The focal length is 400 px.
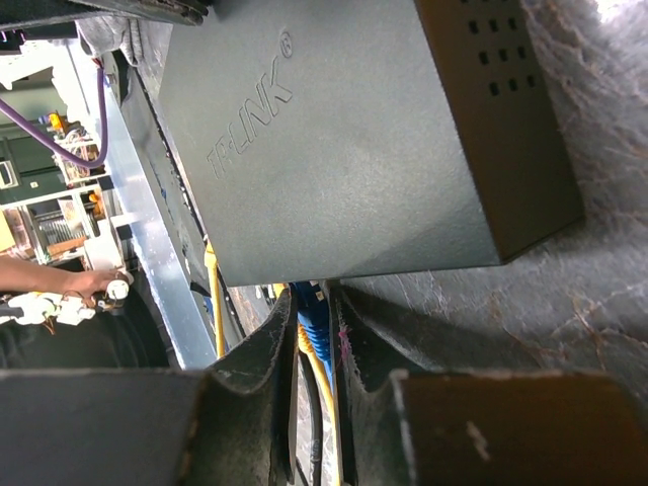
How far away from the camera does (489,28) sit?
0.061 m

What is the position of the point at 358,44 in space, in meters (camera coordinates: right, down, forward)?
(0.006, -0.034, 0.067)

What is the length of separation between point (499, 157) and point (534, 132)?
0.011 metres

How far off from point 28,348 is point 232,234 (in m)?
0.916

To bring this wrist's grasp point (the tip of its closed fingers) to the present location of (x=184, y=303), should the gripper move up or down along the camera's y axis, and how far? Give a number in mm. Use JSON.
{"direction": "down", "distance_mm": 51}

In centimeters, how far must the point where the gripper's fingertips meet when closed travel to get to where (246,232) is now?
3.6

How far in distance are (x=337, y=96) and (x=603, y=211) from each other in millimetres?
51

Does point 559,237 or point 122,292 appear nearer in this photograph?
point 559,237

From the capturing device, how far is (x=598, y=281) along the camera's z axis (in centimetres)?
7.1

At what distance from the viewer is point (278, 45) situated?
0.289 ft

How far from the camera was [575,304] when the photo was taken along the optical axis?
7.6 centimetres

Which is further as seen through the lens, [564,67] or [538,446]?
[564,67]

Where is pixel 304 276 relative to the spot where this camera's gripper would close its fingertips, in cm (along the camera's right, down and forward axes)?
(-0.3, -1.1, -3.3)

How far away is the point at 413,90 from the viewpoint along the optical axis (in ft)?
0.198

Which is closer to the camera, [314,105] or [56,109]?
[314,105]

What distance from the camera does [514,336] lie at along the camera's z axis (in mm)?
90

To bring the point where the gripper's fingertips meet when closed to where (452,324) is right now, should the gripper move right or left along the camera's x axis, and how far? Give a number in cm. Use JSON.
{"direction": "right", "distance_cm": 3.7}

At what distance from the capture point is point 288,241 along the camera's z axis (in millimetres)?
117

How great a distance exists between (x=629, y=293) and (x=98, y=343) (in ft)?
3.298

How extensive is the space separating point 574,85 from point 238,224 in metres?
0.114

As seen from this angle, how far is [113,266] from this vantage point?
3.119ft

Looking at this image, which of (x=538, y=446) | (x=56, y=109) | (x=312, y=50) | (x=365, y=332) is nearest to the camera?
(x=538, y=446)

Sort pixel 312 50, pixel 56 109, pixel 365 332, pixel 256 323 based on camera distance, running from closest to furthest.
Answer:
1. pixel 312 50
2. pixel 365 332
3. pixel 256 323
4. pixel 56 109

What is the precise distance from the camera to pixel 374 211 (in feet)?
0.256

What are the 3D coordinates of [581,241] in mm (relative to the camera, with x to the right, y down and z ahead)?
(47, 0, 71)

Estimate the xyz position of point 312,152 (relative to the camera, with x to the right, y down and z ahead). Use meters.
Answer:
(-0.002, -0.021, 0.091)

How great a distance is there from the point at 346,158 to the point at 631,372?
2.59 inches
